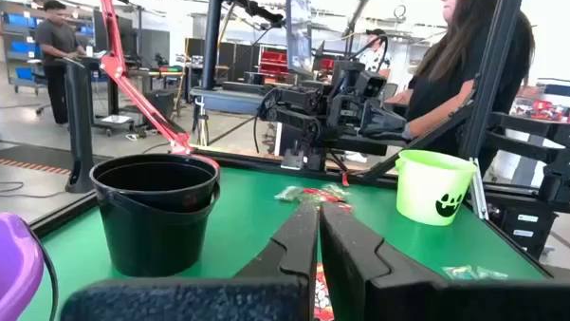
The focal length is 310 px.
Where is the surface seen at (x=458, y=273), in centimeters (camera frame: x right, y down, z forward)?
(24.7, 16.0, 42.8)

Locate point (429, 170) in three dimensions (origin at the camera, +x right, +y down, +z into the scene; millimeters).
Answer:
(263, 18, 553)

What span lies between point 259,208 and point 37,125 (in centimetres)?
473.4

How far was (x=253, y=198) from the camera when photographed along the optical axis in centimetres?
60.8

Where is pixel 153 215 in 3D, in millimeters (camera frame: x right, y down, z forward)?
(-136, 56, 319)

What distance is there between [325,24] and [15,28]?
4.845 meters

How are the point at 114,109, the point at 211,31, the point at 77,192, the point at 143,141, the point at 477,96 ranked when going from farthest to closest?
the point at 114,109 > the point at 143,141 > the point at 77,192 > the point at 211,31 > the point at 477,96

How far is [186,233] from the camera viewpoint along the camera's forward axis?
1.160 ft

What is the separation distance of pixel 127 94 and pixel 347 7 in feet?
16.458

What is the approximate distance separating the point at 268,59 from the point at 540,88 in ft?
13.390

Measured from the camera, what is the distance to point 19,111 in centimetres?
462.2

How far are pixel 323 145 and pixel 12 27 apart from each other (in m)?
6.229

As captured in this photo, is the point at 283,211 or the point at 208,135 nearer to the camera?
the point at 283,211

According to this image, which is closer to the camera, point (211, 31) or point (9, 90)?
point (211, 31)

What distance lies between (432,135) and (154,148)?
3.459m

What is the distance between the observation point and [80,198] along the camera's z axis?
508 mm

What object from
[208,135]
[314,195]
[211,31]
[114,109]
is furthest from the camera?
[114,109]

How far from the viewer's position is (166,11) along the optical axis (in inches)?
187.56

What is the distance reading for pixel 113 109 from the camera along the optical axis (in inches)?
183.42

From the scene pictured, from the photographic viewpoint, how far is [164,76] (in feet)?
15.926

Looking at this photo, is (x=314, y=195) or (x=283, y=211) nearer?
(x=283, y=211)

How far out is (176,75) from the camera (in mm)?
4984

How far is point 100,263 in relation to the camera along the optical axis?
37.6 cm
